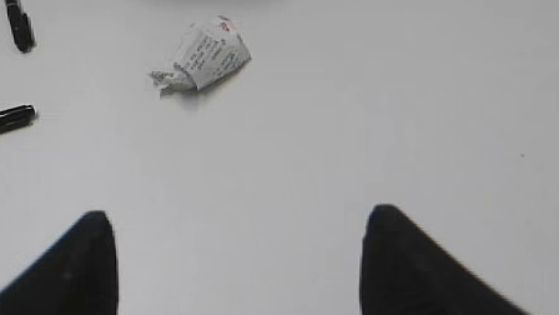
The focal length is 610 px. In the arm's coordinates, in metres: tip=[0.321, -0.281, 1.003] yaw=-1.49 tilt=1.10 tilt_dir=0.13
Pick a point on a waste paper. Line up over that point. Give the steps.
Waste paper: pixel (200, 56)
Where the gripper would land: below the image
Offset right in the image ≈ -0.040 m
Offset up in the image ≈ 0.248 m
Image right, in the arm's axes = (cos(yaw), sin(yaw)) = (cos(-1.49), sin(-1.49)) = (0.081, -0.997)
Image up, in the arm's axes = (-sin(yaw), cos(yaw)) = (0.997, 0.081)
Move = offset right × image right + offset up × image up = -0.040 × (0.081, -0.997) + 0.248 × (0.997, 0.081) = (0.244, 0.060) m
Goal = tip + move = (0.321, -0.281) + (0.244, 0.060) = (0.565, -0.221) m
Distance to move = √(0.244² + 0.060²) = 0.251 m
Lined up to begin with (within 0.02 m)? 0.251 ≥ 0.02, so no
